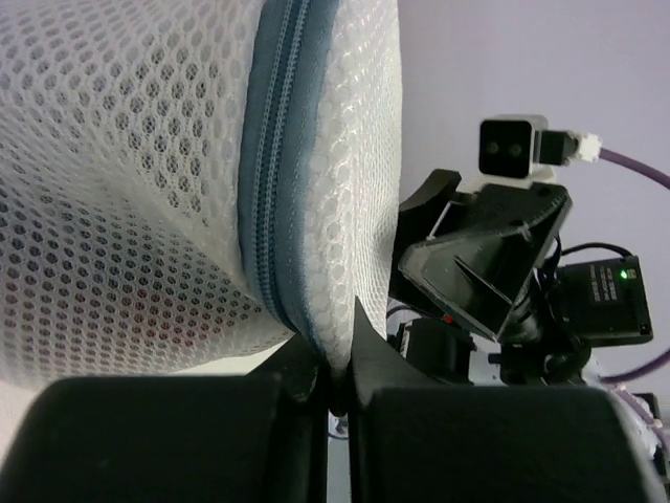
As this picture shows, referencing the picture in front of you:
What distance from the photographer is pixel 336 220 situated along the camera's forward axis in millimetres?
95

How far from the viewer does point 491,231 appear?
0.22 meters

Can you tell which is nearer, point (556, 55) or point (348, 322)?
point (348, 322)

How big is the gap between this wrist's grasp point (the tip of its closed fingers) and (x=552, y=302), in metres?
0.22

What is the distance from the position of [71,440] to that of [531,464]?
36mm

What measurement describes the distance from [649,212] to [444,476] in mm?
722

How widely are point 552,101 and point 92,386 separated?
2.325 ft

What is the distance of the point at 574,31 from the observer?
57.4cm

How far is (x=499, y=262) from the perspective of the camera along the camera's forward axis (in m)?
0.23

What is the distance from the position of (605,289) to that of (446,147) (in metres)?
0.45

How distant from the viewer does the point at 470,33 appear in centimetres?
62.7

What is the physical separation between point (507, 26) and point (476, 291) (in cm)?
56.1

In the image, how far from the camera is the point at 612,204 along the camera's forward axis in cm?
60.7

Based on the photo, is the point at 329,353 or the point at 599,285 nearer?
the point at 329,353

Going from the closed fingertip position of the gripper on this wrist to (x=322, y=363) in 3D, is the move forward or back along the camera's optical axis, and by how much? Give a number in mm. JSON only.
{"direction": "back", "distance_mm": 57}

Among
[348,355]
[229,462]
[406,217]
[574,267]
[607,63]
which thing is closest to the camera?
[229,462]

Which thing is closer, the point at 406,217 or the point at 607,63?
the point at 406,217

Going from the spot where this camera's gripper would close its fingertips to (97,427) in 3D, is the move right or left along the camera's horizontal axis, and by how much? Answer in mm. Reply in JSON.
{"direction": "left", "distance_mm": 18}

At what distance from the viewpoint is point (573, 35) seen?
57.5cm

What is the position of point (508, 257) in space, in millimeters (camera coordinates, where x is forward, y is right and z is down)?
(230, 97, 0)

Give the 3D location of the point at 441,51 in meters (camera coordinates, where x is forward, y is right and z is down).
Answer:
(0.649, 0.168, -0.327)

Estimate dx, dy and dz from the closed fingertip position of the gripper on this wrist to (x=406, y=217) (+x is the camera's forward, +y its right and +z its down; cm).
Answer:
(11.5, 4.7, -4.4)

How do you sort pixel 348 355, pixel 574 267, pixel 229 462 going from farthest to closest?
pixel 574 267 → pixel 348 355 → pixel 229 462

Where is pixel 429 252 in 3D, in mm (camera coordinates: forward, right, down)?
(194, 44, -2)

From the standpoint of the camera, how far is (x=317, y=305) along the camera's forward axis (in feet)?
0.31

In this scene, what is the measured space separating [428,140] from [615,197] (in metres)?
0.29

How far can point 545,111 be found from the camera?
61.3 centimetres
